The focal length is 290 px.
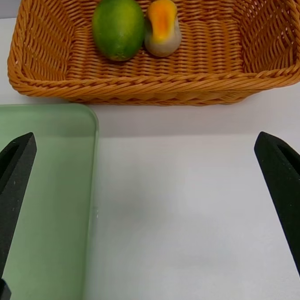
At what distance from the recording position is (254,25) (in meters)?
0.37

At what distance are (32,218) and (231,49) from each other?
0.32m

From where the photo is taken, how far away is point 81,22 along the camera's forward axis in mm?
404

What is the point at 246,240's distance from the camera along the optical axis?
1.005 feet

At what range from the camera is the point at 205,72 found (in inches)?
14.76

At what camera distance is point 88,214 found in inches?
12.28

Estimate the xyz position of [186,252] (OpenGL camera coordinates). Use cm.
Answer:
(3.7, -10.5, -30.0)

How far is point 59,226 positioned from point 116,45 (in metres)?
0.21

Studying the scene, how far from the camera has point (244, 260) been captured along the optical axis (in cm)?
29.8

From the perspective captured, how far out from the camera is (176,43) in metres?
0.36

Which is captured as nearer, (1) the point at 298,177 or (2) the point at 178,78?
(1) the point at 298,177

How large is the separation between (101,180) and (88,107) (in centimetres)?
10.3

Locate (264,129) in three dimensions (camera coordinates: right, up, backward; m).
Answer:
(0.137, 0.024, -0.364)

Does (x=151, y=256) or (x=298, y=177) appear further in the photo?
(x=151, y=256)

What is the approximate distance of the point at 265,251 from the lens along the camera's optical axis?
0.991ft

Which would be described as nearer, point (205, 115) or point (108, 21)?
point (108, 21)

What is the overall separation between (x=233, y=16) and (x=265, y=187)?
9.01 inches
